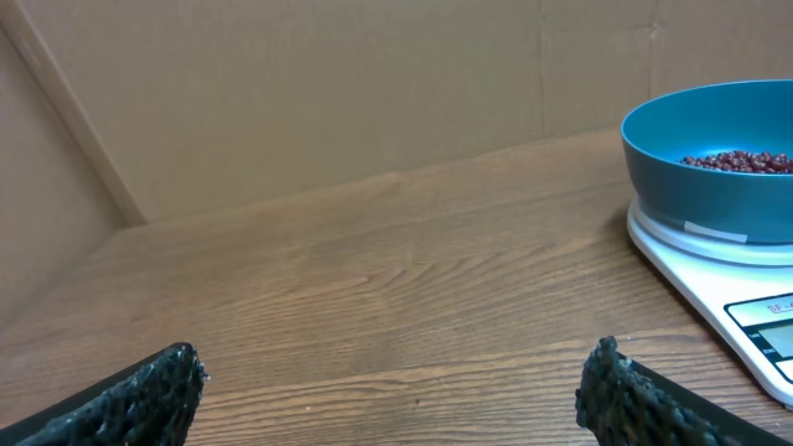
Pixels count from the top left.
The approach-axis offset between the TCP and the blue bowl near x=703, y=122 is 28.8 centimeters.
With the gripper as reference, the blue bowl sits to the right.
For alignment with the white scale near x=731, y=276, the direction of travel is right.
